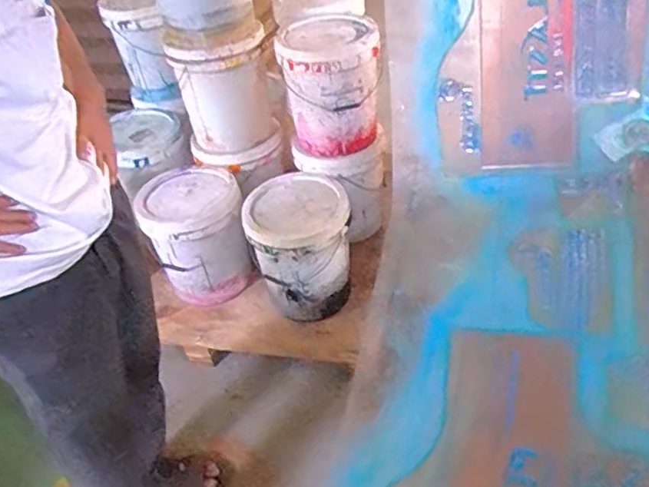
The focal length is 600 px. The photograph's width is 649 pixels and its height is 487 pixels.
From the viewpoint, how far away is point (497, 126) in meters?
0.87

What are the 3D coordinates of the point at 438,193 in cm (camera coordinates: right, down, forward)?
(16.8, -7.3, 88.2)

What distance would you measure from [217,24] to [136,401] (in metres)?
1.05

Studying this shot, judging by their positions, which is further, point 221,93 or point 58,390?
point 221,93

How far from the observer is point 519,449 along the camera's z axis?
2.104 ft

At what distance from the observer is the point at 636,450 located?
605mm

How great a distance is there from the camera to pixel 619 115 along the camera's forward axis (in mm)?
824

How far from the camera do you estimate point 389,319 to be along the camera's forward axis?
79.0 cm

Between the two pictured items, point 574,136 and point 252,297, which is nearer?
point 574,136

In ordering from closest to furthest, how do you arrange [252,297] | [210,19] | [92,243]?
[92,243]
[210,19]
[252,297]

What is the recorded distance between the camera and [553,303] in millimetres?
743

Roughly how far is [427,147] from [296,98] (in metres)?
0.91

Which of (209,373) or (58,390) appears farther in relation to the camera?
(209,373)

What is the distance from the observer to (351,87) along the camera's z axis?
1.71 meters

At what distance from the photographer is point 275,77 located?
7.196 ft

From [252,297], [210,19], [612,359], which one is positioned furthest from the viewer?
[252,297]

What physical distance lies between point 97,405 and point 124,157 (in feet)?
3.53

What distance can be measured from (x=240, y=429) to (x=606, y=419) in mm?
1290

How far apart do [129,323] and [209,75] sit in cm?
86.4

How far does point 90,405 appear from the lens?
1194 millimetres

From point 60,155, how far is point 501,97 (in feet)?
2.21

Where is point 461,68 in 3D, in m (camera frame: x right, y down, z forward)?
(0.202, -0.258, 0.879)

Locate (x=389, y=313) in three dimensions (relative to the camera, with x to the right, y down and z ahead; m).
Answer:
(0.087, 0.092, 0.794)
